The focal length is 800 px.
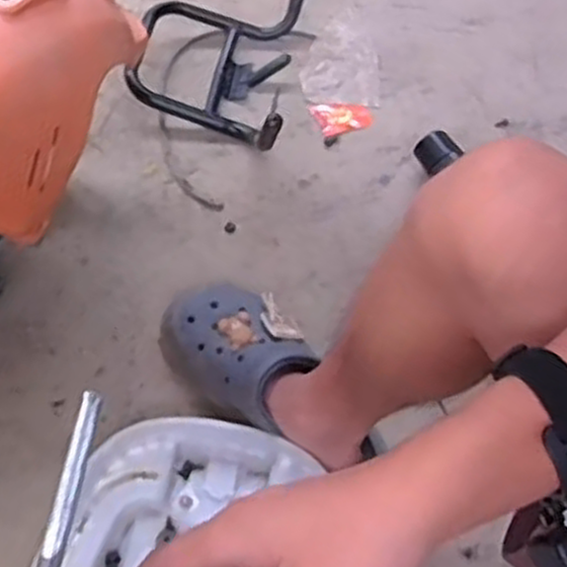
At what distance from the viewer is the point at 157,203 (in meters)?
0.926

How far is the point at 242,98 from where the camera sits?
3.255 feet

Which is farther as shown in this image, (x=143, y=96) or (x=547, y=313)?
(x=143, y=96)

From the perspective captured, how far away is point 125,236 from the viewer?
90.6cm

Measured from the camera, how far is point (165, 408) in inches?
32.89

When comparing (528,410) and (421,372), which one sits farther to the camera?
(421,372)

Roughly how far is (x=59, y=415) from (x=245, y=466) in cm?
18.7

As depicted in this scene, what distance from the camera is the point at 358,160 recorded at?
3.178 feet

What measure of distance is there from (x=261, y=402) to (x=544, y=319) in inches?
15.52

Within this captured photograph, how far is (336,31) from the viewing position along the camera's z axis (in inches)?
41.59

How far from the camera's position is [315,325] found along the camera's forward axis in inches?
34.61

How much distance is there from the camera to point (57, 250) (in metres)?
0.893

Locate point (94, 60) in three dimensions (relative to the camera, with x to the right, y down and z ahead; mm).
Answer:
(-160, -188, 659)

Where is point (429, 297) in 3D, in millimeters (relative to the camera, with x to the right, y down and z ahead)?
(92, 7, 510)

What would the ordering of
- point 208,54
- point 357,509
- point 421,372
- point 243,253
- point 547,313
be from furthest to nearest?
point 208,54 → point 243,253 → point 421,372 → point 547,313 → point 357,509

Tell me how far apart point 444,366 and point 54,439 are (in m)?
0.423

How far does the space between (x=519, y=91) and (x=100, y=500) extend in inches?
27.71

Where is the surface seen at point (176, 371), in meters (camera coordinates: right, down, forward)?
(-0.107, 0.084, 0.833)

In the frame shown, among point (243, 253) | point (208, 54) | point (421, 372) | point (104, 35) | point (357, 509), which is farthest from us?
point (208, 54)

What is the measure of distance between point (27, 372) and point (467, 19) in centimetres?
73.8

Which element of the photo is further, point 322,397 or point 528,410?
point 322,397

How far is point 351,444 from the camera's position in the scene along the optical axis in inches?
28.93

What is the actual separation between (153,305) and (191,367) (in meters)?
0.097
